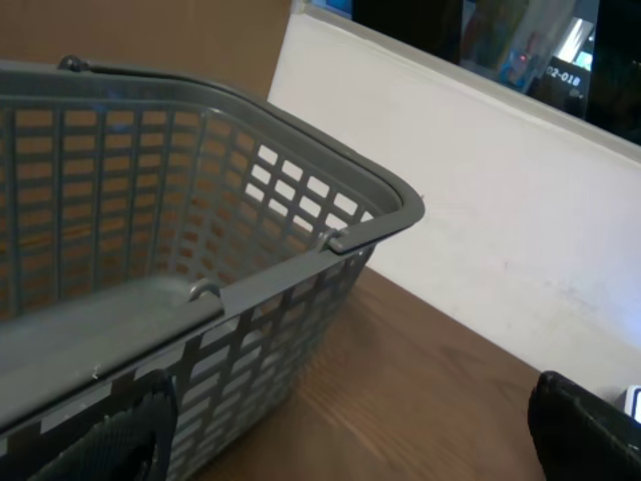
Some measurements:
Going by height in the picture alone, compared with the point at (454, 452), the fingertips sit higher.
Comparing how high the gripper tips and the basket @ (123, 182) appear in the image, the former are lower.
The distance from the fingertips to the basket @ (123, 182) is 42.6 cm.
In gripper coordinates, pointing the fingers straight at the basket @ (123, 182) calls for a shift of 23.1 cm left and 6.8 cm down.
